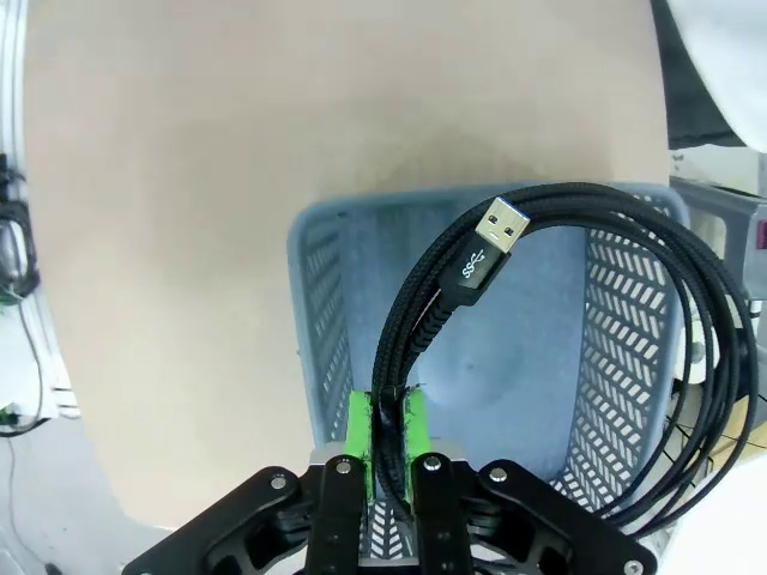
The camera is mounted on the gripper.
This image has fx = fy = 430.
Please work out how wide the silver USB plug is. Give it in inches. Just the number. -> 0.4
